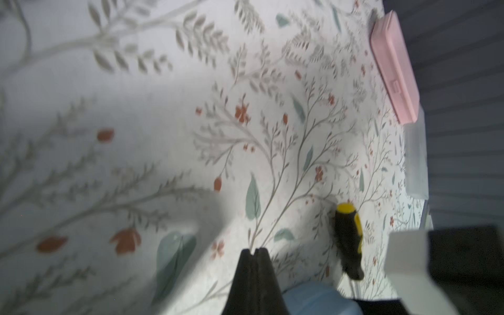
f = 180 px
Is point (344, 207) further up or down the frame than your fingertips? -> Up
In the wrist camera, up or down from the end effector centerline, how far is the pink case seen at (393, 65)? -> Up: 8.3 cm
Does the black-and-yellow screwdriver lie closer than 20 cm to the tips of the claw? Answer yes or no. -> Yes
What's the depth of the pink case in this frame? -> 31.0 cm
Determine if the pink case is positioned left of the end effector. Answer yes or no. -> No
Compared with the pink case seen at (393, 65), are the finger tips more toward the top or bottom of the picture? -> Bottom
